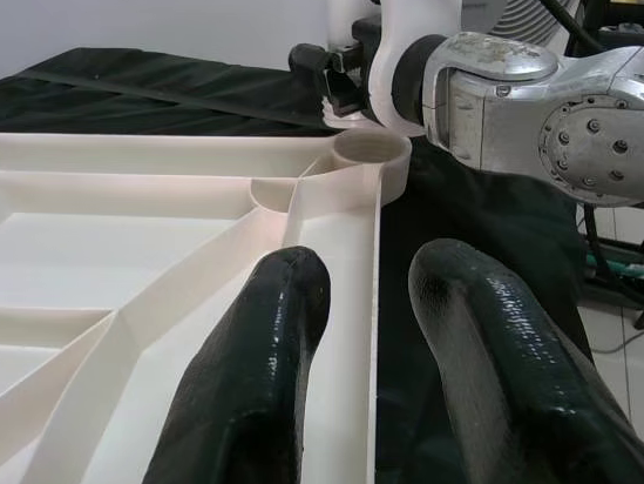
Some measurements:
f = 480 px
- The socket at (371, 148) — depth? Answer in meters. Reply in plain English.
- The range from the camera to the socket at (371, 148) is 0.305 meters.
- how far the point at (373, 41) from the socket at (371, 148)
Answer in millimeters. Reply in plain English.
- The straight-line distance between the point at (373, 41) and the socket at (371, 148) is 74 millimeters.
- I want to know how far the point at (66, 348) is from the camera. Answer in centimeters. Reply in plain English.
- From the lens, the point at (66, 348) is about 18.9 centimeters away.
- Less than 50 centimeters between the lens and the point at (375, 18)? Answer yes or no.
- Yes
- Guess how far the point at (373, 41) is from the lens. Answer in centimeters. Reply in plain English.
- The point at (373, 41) sits 24.8 centimeters from the camera.
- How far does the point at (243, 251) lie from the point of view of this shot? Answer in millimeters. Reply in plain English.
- Looking through the camera, the point at (243, 251) is about 257 millimeters away.
